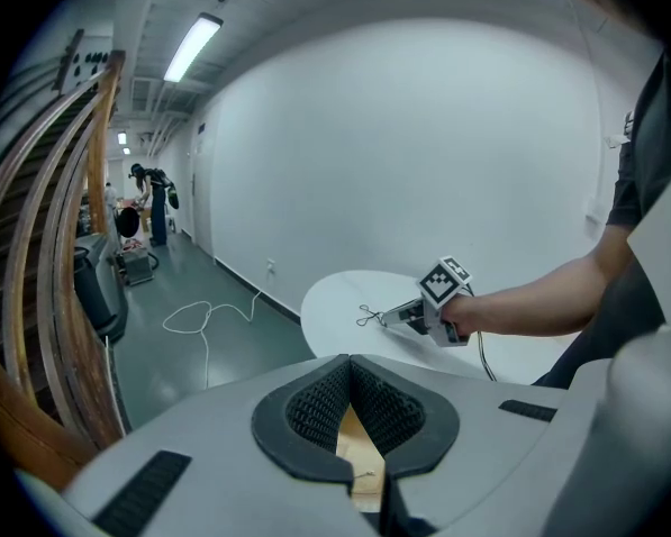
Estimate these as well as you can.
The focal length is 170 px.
> What's the distance to the surface at (x=462, y=333) from the camera position? A rough figure will do. Say it as you would aloud.
twenty-six centimetres
> What's the distance to the surface at (x=432, y=347) from the camera position? A rough figure will do. Say it as you would aloud.
thirty-five centimetres
> What's the distance to the surface at (x=218, y=366) from the camera position? A rough figure will do. Say it as you would aloud.
eighty-seven centimetres
> What's the distance to the surface at (x=473, y=148) from the camera position? A rough figure will do. Say it as you would aloud.
forty-eight centimetres
> What's the distance to the surface at (x=296, y=337) from the camera position? A rough figure will do. Say it as you would aloud.
one hundred twenty-four centimetres
> What's the distance to the surface at (x=217, y=248) from the camera position? A rough figure will do. Say it as you would aloud.
one hundred eighty-eight centimetres
> Distance of the surface at (x=337, y=205) from the lens? A rough figure will do. Say it as you would aloud.
eighty-eight centimetres
